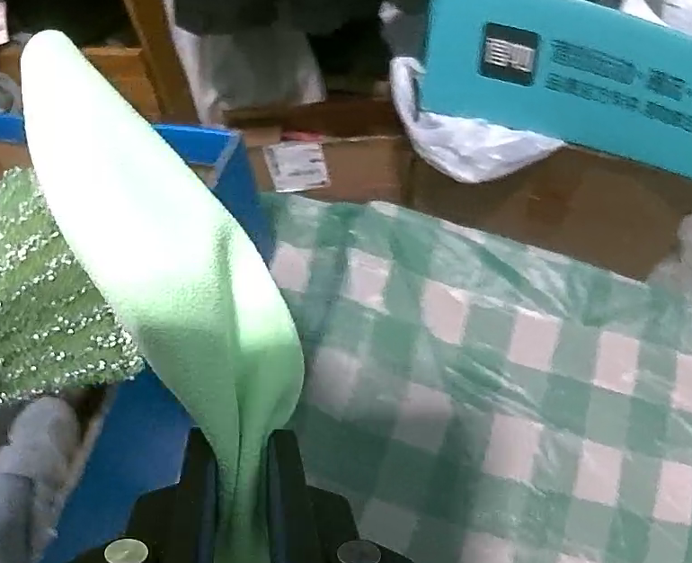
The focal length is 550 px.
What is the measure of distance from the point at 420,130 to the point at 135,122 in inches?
16.70

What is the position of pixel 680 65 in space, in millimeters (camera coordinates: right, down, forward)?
(307, -190, 402)

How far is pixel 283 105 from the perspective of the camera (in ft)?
2.60

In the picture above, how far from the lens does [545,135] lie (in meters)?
0.48

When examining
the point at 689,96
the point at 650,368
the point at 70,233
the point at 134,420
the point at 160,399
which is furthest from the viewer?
the point at 689,96

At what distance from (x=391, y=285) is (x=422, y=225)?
0.153 feet

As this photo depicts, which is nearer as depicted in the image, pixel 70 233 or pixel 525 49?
pixel 70 233

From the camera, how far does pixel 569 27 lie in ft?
1.36

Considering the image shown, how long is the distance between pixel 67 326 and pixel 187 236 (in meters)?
0.05

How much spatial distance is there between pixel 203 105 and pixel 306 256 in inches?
20.09

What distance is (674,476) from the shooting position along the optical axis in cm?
28.4

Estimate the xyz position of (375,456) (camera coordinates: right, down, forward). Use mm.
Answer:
(18, 93, 289)

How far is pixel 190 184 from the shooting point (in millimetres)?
119

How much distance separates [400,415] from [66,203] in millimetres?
234

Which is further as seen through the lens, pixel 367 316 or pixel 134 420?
pixel 367 316

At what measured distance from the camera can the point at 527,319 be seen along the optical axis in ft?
1.08

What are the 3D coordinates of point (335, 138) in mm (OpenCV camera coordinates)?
(-10, -186, 711)

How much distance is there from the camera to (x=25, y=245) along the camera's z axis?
0.12 metres

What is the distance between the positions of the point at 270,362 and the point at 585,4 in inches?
17.31

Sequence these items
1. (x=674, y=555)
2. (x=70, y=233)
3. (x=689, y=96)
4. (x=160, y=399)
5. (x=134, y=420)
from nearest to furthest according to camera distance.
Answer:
(x=70, y=233)
(x=134, y=420)
(x=160, y=399)
(x=674, y=555)
(x=689, y=96)

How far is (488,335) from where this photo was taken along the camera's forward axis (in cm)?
32.6

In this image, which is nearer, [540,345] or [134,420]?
[134,420]

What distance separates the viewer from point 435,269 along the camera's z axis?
343 millimetres
